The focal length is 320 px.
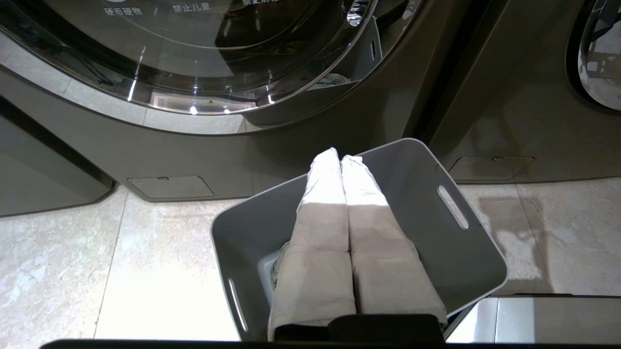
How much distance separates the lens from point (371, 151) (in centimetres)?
50.8

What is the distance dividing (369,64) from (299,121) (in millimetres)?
149

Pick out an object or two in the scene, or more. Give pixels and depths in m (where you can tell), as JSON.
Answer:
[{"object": "clothes", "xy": [280, 257]}, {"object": "laundry basket", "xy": [436, 242], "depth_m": 0.587}]

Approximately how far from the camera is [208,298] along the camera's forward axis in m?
0.690

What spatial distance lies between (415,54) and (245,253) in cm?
44.3

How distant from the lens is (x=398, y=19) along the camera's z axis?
14.69 inches

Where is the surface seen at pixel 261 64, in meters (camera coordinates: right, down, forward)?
(-0.066, -0.154, 0.423)

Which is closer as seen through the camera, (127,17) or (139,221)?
(127,17)

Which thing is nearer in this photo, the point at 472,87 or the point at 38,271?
the point at 472,87

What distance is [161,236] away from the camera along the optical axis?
29.76 inches

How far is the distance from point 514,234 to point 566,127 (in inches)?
11.24

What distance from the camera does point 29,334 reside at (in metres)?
0.664

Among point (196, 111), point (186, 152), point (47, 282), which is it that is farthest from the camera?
point (47, 282)

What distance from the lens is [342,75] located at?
17.24 inches

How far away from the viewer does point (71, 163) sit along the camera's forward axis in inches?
24.88

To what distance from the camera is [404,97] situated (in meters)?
0.522

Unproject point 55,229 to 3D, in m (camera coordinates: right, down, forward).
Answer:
(-0.625, 0.122, 0.766)

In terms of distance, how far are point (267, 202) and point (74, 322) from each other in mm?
536
